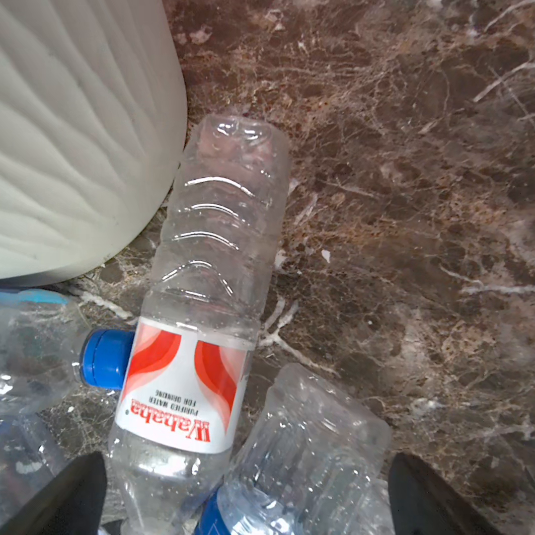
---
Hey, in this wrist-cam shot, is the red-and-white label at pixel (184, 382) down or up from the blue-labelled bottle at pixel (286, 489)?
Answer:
Up.
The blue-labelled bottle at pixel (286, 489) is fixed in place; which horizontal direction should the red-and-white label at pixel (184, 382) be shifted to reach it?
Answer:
Right.
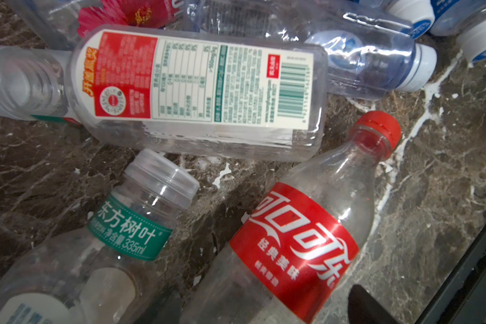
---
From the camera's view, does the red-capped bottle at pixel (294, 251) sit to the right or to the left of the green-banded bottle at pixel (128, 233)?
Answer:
Right.
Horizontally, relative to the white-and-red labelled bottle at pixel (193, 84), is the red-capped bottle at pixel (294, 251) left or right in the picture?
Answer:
Right.
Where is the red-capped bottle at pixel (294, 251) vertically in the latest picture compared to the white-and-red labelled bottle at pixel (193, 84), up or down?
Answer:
Down.
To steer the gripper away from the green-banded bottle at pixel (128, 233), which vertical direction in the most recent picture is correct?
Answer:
Down.
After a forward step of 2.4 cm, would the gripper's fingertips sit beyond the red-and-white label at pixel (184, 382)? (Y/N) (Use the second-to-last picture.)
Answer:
N.
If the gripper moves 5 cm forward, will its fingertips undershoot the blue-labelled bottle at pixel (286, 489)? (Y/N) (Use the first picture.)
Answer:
N.
